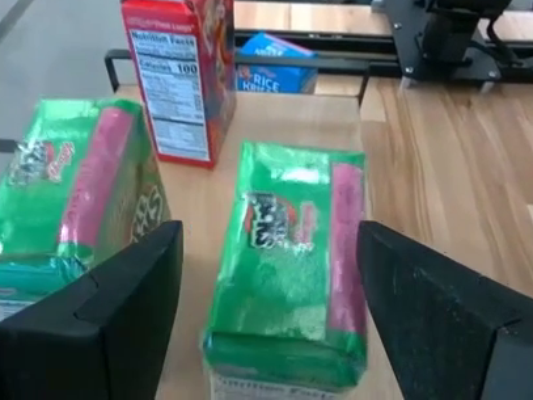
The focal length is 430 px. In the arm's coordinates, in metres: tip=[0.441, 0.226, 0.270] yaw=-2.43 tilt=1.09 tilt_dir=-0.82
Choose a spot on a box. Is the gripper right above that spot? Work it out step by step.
Box: at (177, 1)
Where the gripper would land: (276, 256)
Offset right in the image ≈ -0.040 m
Offset up in the image ≈ 0.137 m
Image right, in the arm's axes = (cos(yaw), sin(yaw)) = (cos(-2.43), sin(-2.43)) = (-0.757, -0.653)
Image up, in the arm's axes = (-sin(yaw), cos(yaw)) = (0.653, -0.757)
Move = offset right × image right + offset up × image up = -0.040 × (-0.757, -0.653) + 0.137 × (0.653, -0.757) = (0.120, -0.078) m
Goal = tip + move = (0.441, 0.226) + (0.120, -0.078) = (0.561, 0.148) m
Length of the move = √(0.120² + (-0.078)²) = 0.143 m
Lined up (within 0.02 m)? 0.143 ≥ 0.02, so no
